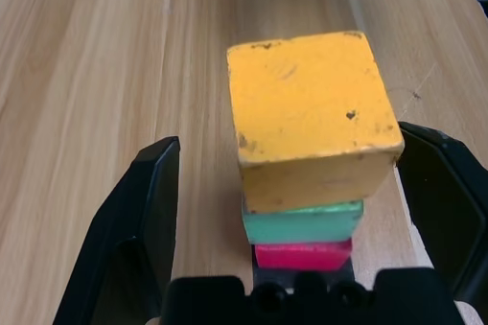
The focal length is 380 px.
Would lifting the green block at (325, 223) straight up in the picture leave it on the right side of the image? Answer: yes
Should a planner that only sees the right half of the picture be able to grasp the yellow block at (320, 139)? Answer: yes
